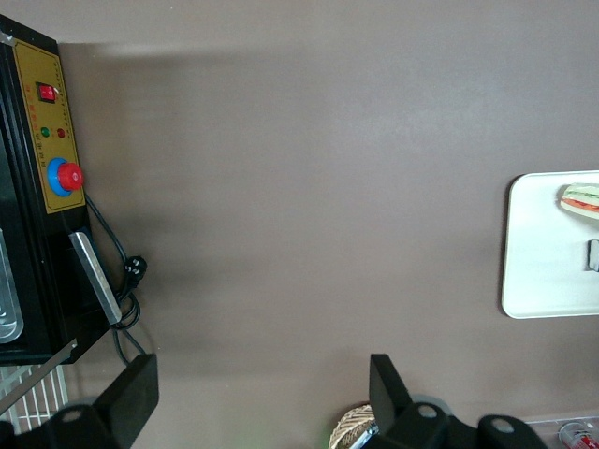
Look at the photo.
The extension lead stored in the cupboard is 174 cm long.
(1) Quick one: depth of point (448, 240) (cm)? Answer in a sentence.
Solution: Looking through the camera, point (448, 240) is about 62.3 centimeters away.
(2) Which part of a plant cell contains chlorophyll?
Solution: the chloroplasts
(3) Report the depth value at point (266, 50). Use cm. Answer in a sentence.
Solution: The estimated depth of point (266, 50) from the camera is 55.8 centimeters.
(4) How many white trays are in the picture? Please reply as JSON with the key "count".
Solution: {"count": 1}
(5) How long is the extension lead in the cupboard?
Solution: 174 cm
(6) Say the depth of the tray at (553, 242). Use cm. Answer in a sentence.
Solution: The tray at (553, 242) lies at roughly 62.5 centimeters from the camera.
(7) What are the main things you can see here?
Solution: black machine with yellow panel, black cable, white tray, sandwich-like item, white wire rack, black gripper
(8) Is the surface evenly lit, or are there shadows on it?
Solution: soft shadows are visible
